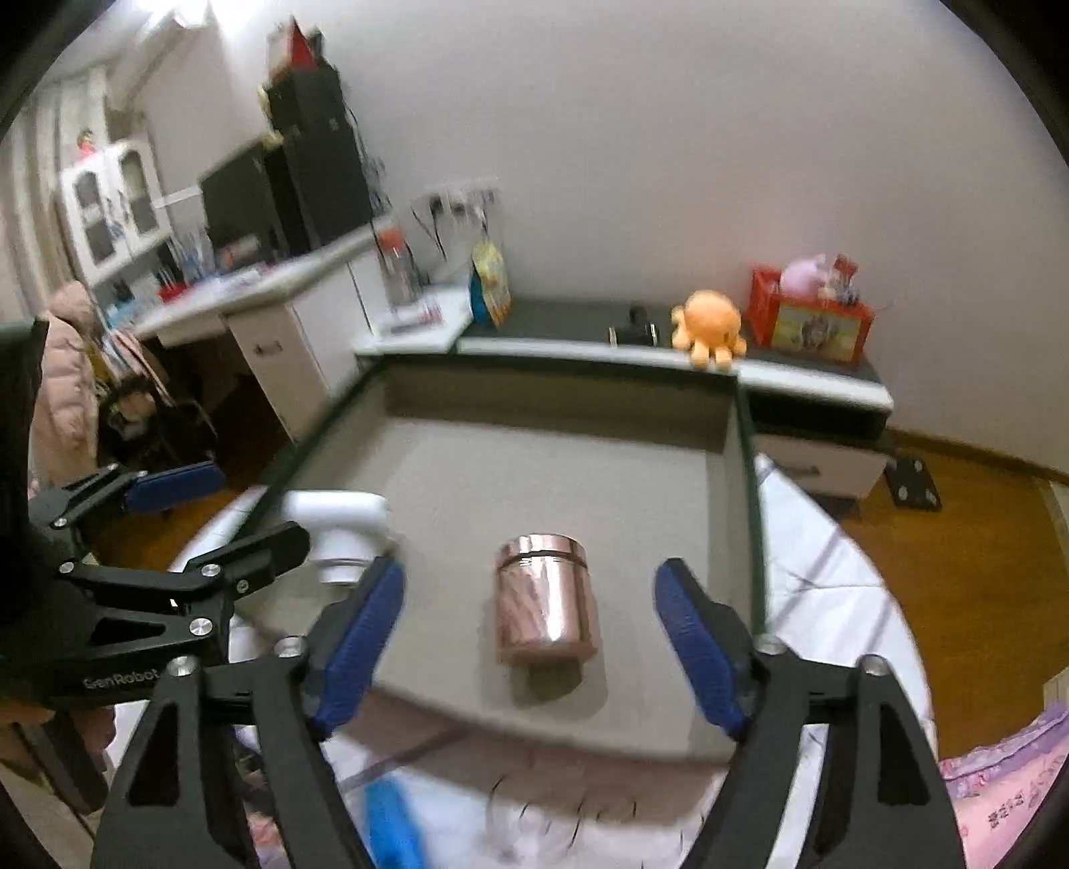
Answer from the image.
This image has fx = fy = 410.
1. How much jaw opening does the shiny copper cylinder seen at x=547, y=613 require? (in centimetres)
Just about 4.2 centimetres.
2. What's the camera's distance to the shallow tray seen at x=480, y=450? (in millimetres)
The camera is 297 millimetres from the shallow tray seen at x=480, y=450.
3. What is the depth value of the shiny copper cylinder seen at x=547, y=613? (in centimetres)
The shiny copper cylinder seen at x=547, y=613 sits about 16.0 centimetres away.
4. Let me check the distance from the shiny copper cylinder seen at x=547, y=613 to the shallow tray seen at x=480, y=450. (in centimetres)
Estimated: 15.9 centimetres.
